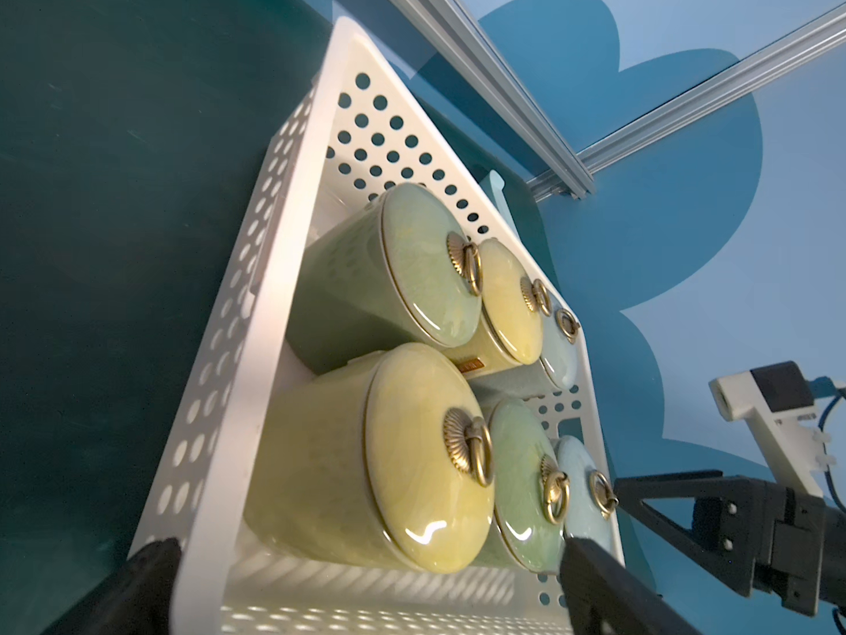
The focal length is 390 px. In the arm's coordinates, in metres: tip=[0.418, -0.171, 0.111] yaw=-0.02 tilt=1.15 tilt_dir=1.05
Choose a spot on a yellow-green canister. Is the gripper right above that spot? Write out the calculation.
Yellow-green canister: pixel (371, 480)
Spot straight below the gripper: (201, 541)
Error right in the picture ≈ 0.020 m
Error up in the picture ≈ 0.017 m
Picture right, in the arm's axes = (cos(yaw), sin(yaw)) = (cos(-0.02), sin(-0.02)) = (1.000, -0.020)
Picture up, in the arm's axes = (-sin(yaw), cos(yaw)) = (0.020, 1.000)
Move = error right × picture right + error up × picture up = 0.020 × (1.000, -0.020) + 0.017 × (0.020, 1.000) = (0.020, 0.017) m
Target = tip + move = (0.418, -0.171) + (0.020, 0.017) = (0.438, -0.154) m
Distance to move = √(0.020² + 0.017²) = 0.026 m
Lined up (within 0.02 m)? 0.026 ≥ 0.02, so no
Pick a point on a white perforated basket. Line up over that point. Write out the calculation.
White perforated basket: pixel (359, 142)
Spot straight below the gripper: (201, 541)
Error right in the picture ≈ 0.038 m
Error up in the picture ≈ 0.207 m
Picture right, in the arm's axes = (cos(yaw), sin(yaw)) = (cos(-0.02), sin(-0.02)) = (1.000, -0.020)
Picture up, in the arm's axes = (-sin(yaw), cos(yaw)) = (0.020, 1.000)
Move = error right × picture right + error up × picture up = 0.038 × (1.000, -0.020) + 0.207 × (0.020, 1.000) = (0.042, 0.206) m
Target = tip + move = (0.418, -0.171) + (0.042, 0.206) = (0.460, 0.035) m
Distance to move = √(0.042² + 0.206²) = 0.210 m
Already lined up (within 0.02 m)? 0.210 ≥ 0.02, so no
